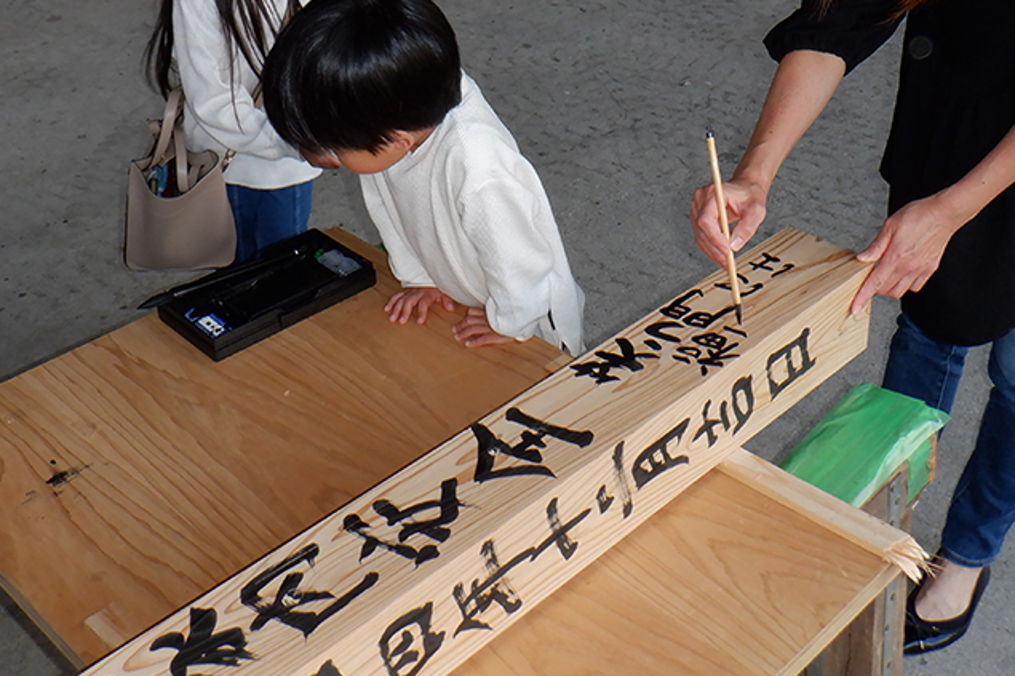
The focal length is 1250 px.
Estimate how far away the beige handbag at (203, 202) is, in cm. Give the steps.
Endpoints: (180, 89), (180, 270)
Actual span ≈ 30.8 cm
Span in the image = 270 - 89 = 181 px
Depth = focal length × actual span / span in the image = 1250 × 30.8 / 181 = 212.7 cm
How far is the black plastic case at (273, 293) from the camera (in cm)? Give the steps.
Endpoints: (178, 333), (360, 255)
Actual span ≈ 25.1 cm
Span in the image = √((360 - 178)² + (333 - 255)²) = 198 px
Depth = focal length × actual span / span in the image = 1250 × 25.1 / 198 = 158.5 cm
